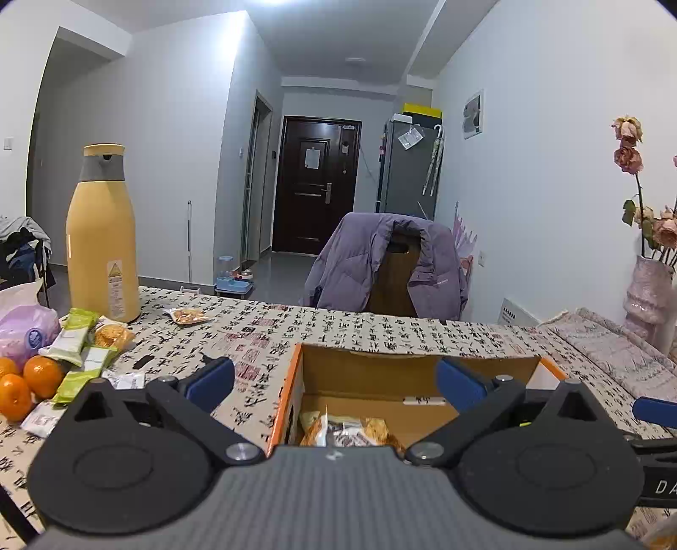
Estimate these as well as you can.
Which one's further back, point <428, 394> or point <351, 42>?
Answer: Point <351, 42>
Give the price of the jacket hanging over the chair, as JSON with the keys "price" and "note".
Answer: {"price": null, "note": "The photo doesn't show what the jacket cost."}
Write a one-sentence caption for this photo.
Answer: A robot gripper reaches over a dining table in a white-walled home.
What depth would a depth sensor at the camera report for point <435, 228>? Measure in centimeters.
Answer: 114.9 centimetres
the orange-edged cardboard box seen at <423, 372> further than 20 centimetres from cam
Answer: Yep
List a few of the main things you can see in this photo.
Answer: table, box, bottle, oranges, snacks, chair, jacket, flowers, door
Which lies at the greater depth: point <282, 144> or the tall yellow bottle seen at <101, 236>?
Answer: Point <282, 144>
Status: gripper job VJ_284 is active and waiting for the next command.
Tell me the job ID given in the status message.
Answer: The job ID in the status message is VJ_284.
